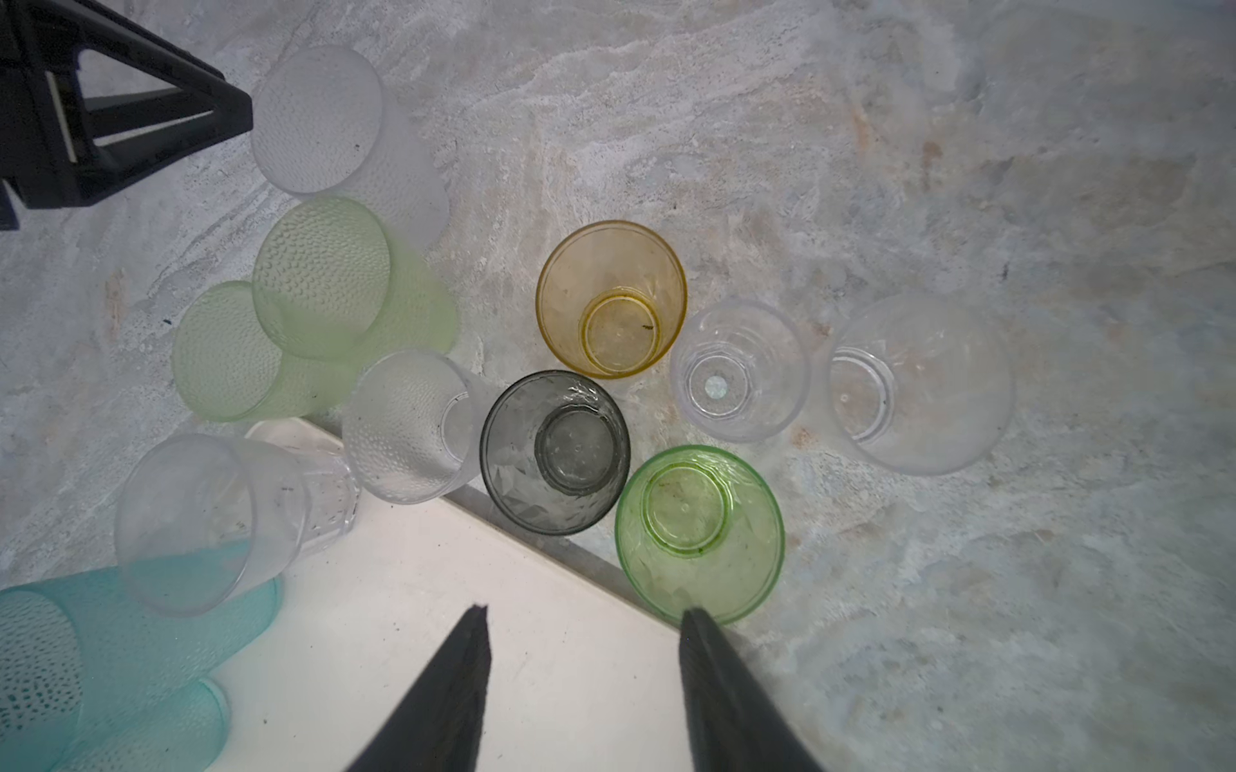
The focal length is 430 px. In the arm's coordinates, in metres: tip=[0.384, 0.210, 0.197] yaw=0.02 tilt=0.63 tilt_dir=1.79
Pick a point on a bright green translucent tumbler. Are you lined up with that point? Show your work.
Bright green translucent tumbler: at (697, 529)
Going straight down, the gripper lands at: (616, 539)
Offset right in the image ≈ 0.044 m
Offset up in the image ≈ -0.007 m, ignoring height (the point only appears above the landing spot because of the viewpoint)
Image right, in the arm's axes = (cos(yaw), sin(yaw)) = (cos(0.02), sin(0.02)) = (1.000, 0.020)
Image up, in the arm's axes = (-sin(yaw), cos(yaw)) = (-0.020, 1.000)
Move = offset right · image right + offset up · image up = 0.044 · (1.000, 0.020) + (-0.007) · (-0.020, 1.000) = (0.044, -0.006) m
Target = tip + move = (0.384, 0.210) + (0.044, -0.006) = (0.428, 0.204) m
Distance to move = √(0.044² + (-0.006)²) = 0.044 m
Lined up (within 0.02 m)? 0.044 ≥ 0.02, so no
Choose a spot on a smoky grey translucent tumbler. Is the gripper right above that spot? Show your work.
Smoky grey translucent tumbler: at (555, 441)
Going straight down, the gripper lands at: (616, 539)
Offset right in the image ≈ -0.044 m
Offset up in the image ≈ 0.045 m
Image right, in the arm's axes = (cos(yaw), sin(yaw)) = (cos(0.02), sin(0.02)) = (1.000, 0.020)
Image up, in the arm's axes = (-sin(yaw), cos(yaw)) = (-0.020, 1.000)
Move = offset right · image right + offset up · image up = -0.044 · (1.000, 0.020) + 0.045 · (-0.020, 1.000) = (-0.045, 0.044) m
Target = tip + move = (0.384, 0.210) + (-0.045, 0.044) = (0.339, 0.254) m
Distance to move = √((-0.045)² + 0.044²) = 0.063 m
Lined up (within 0.02 m)? 0.063 ≥ 0.02, so no
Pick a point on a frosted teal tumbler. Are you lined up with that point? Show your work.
Frosted teal tumbler: at (96, 657)
Going straight down, the gripper lands at: (616, 539)
Offset right in the image ≈ -0.232 m
Offset up in the image ≈ -0.047 m
Image right, in the arm's axes = (cos(yaw), sin(yaw)) = (cos(0.02), sin(0.02)) = (1.000, 0.020)
Image up, in the arm's axes = (-sin(yaw), cos(yaw)) = (-0.020, 1.000)
Move = offset right · image right + offset up · image up = -0.232 · (1.000, 0.020) + (-0.047) · (-0.020, 1.000) = (-0.231, -0.052) m
Target = tip + move = (0.384, 0.210) + (-0.231, -0.052) = (0.153, 0.158) m
Distance to move = √((-0.231)² + (-0.052)²) = 0.237 m
Lined up (within 0.02 m)? 0.237 ≥ 0.02, so no
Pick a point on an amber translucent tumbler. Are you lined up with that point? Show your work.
Amber translucent tumbler: at (611, 287)
Going straight down, the gripper lands at: (616, 539)
Offset right in the image ≈ -0.005 m
Offset up in the image ≈ 0.136 m
Image right, in the arm's axes = (cos(yaw), sin(yaw)) = (cos(0.02), sin(0.02)) = (1.000, 0.020)
Image up, in the arm's axes = (-sin(yaw), cos(yaw)) = (-0.020, 1.000)
Move = offset right · image right + offset up · image up = -0.005 · (1.000, 0.020) + 0.136 · (-0.020, 1.000) = (-0.008, 0.136) m
Target = tip + move = (0.384, 0.210) + (-0.008, 0.136) = (0.376, 0.346) m
Distance to move = √((-0.008)² + 0.136²) = 0.136 m
Lined up (within 0.02 m)? 0.136 ≥ 0.02, so no
